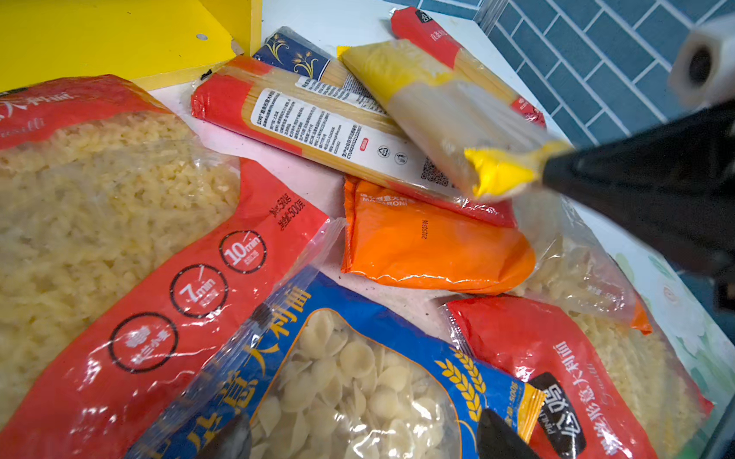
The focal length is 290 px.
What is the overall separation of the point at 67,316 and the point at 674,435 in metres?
0.405

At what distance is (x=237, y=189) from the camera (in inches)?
6.61

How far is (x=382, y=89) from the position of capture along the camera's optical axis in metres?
0.264

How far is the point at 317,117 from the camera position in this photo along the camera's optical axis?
0.256 metres

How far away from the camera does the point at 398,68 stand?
0.876ft

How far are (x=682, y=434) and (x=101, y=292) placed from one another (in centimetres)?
41.3

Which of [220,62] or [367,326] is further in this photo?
[220,62]

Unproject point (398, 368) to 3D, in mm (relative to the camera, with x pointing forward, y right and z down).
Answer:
(173, 19, 81)

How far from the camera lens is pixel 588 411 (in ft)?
0.672

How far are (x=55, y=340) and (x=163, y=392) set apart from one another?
4.5cm

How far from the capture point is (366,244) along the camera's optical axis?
0.208 metres

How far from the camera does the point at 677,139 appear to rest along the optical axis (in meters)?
0.127

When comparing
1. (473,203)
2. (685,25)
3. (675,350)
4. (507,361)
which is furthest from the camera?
(685,25)

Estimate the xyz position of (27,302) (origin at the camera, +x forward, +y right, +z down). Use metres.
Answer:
(0.114, -0.139, 0.027)

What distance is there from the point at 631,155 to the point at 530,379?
6.08 inches

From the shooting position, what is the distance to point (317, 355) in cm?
15.8

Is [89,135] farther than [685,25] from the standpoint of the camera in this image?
No

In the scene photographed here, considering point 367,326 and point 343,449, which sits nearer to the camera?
point 343,449

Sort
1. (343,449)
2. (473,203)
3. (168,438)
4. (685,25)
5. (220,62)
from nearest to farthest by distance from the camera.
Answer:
(168,438)
(343,449)
(473,203)
(220,62)
(685,25)

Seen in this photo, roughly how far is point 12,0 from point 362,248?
33.7cm

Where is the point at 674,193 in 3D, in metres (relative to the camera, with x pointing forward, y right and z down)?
(0.124, 0.125, -0.013)

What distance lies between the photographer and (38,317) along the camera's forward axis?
0.112 metres

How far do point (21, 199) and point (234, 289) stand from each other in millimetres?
108
